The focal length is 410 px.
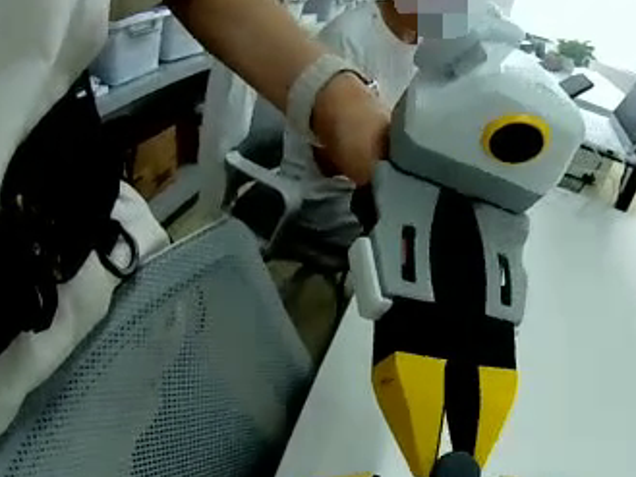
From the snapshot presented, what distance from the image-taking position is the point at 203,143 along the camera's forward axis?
1.099 m

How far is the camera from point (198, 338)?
28.1 cm

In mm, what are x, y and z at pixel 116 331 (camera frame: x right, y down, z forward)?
(-130, 53, 233)

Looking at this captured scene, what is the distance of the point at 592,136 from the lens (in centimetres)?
71.5

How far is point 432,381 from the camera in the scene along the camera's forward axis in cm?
13.9

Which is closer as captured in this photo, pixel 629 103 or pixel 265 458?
pixel 265 458

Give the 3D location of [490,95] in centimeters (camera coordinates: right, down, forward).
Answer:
(6.1, -5.6, 13.8)

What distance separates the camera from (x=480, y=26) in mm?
147

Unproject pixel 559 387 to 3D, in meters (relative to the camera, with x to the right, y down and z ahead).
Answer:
(0.240, 0.151, 0.344)

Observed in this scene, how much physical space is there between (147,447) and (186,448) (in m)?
0.033

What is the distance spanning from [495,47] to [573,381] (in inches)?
14.26

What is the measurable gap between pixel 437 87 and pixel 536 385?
32.9 centimetres

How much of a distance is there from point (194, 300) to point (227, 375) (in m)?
0.064

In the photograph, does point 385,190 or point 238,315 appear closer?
point 385,190

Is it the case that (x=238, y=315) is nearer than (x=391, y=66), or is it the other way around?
(x=238, y=315)

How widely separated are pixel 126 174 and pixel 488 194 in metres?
1.544

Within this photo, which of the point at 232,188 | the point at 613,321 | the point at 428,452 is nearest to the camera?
the point at 428,452

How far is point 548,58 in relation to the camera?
8.158 feet

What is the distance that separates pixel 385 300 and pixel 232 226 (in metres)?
0.175

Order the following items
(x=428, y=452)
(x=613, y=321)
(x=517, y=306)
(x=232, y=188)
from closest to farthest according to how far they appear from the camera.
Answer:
(x=428, y=452), (x=517, y=306), (x=613, y=321), (x=232, y=188)

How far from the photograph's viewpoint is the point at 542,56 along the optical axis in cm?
255.4

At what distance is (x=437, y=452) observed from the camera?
13.0 centimetres

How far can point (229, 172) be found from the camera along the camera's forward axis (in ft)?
3.608
